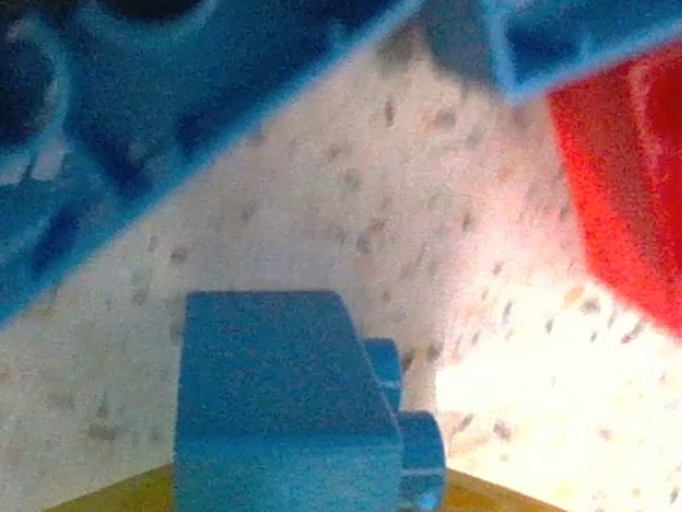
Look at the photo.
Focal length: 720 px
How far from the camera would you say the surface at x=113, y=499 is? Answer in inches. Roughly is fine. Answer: ~3 inches
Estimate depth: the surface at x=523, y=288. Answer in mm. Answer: ~95 millimetres
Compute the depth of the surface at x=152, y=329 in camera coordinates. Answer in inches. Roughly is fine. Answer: ~3 inches
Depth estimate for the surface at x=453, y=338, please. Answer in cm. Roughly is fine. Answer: ~10 centimetres
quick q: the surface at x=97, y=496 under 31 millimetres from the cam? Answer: No
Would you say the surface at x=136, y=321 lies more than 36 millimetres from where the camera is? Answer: Yes
